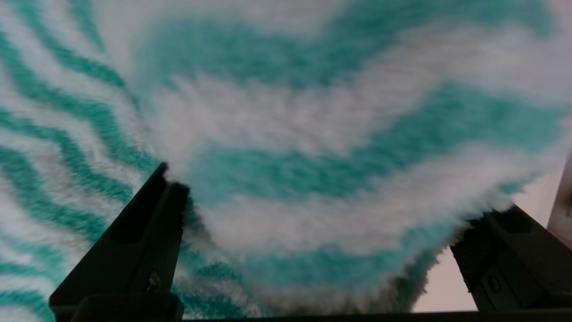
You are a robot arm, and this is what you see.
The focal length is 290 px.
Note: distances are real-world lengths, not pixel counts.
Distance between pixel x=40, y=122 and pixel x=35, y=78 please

Approximately 1.7 cm.

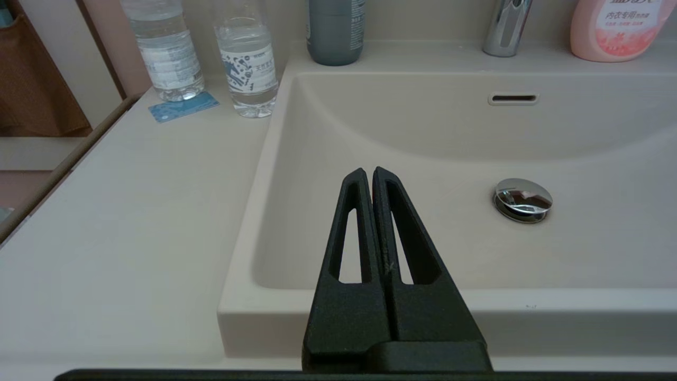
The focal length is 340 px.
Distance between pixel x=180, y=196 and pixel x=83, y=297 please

Approximately 11.7 cm.

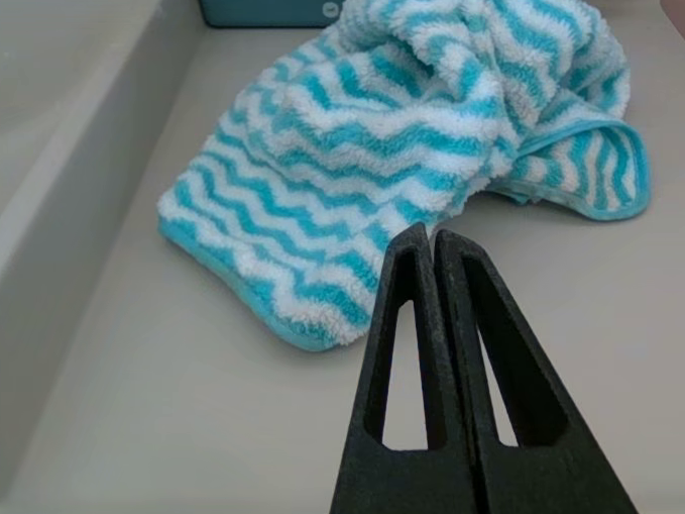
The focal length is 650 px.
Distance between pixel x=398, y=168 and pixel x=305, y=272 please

Approximately 5.9 cm.

